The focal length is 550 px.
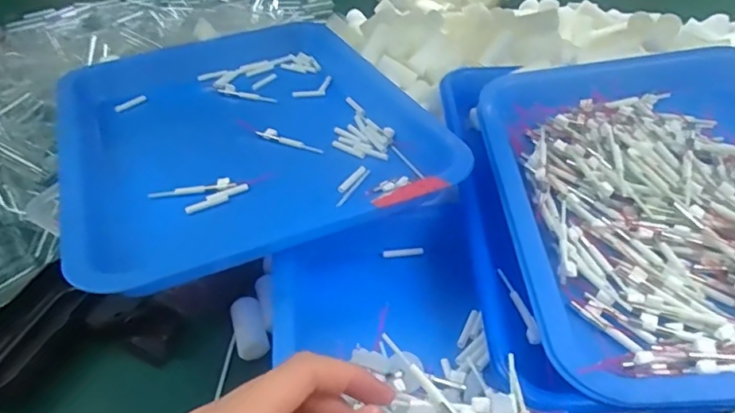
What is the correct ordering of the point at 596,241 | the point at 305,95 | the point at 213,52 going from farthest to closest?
the point at 213,52
the point at 305,95
the point at 596,241

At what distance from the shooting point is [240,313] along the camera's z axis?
381mm

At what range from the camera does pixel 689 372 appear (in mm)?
271

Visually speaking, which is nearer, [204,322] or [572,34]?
[204,322]

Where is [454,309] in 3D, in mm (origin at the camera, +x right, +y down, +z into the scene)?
(64, 76, 407)

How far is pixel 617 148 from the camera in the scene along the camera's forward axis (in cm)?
36.9

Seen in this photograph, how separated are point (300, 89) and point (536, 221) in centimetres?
26.9

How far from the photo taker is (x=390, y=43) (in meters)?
0.547

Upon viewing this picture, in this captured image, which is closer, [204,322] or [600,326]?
[600,326]

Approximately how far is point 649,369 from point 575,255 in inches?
3.27

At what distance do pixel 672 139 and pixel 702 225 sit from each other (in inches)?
2.64

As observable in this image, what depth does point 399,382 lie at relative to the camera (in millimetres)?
285

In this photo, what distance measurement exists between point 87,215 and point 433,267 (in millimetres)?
240

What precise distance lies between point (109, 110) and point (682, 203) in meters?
0.475

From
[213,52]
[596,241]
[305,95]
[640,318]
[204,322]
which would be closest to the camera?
[640,318]

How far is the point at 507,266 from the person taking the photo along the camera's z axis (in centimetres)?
35.5

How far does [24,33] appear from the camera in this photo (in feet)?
2.563

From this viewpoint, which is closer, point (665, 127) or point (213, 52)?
point (665, 127)

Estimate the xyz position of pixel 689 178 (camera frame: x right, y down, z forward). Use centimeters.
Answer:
(20.2, -1.8, 34.6)

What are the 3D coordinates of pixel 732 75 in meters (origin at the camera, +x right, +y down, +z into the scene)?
(0.276, -0.099, 0.416)

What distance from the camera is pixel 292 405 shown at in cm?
20.3

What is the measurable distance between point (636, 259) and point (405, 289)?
0.153 m

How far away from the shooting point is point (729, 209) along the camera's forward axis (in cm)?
33.2
